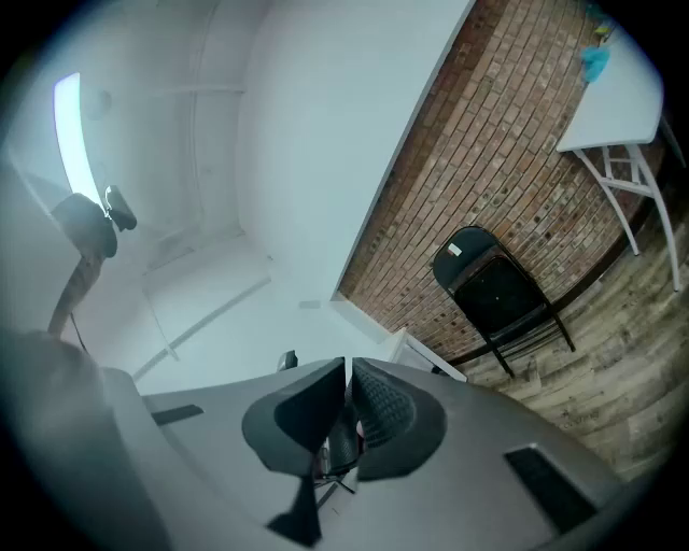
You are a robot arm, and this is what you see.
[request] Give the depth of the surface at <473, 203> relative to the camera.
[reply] 27 inches
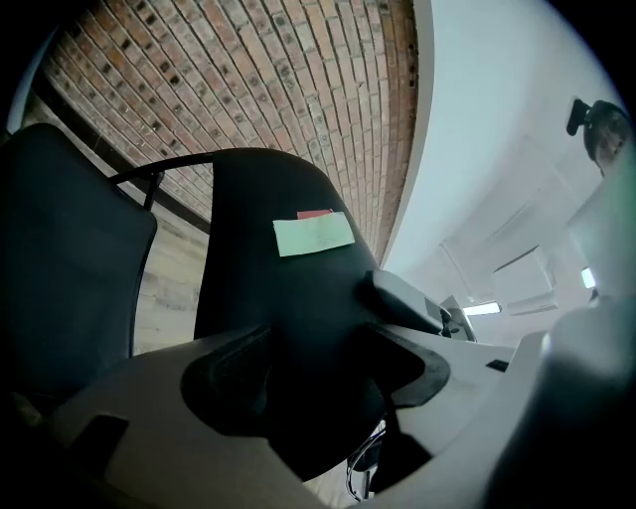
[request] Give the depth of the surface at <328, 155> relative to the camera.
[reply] 27 inches
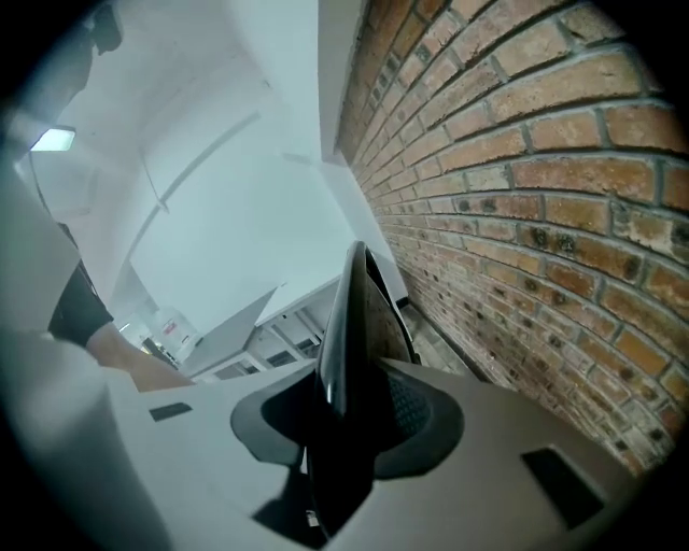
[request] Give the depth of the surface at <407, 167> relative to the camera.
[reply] 18 inches
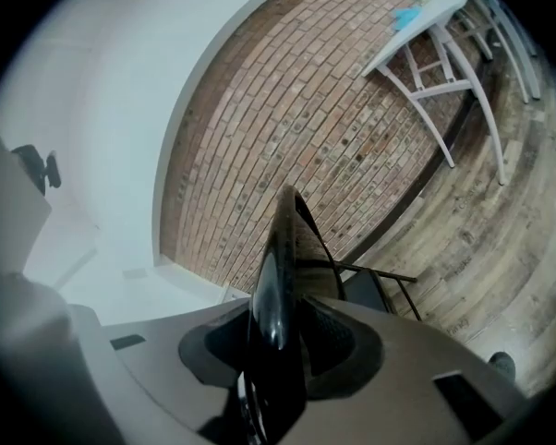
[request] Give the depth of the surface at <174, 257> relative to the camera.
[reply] 43 inches
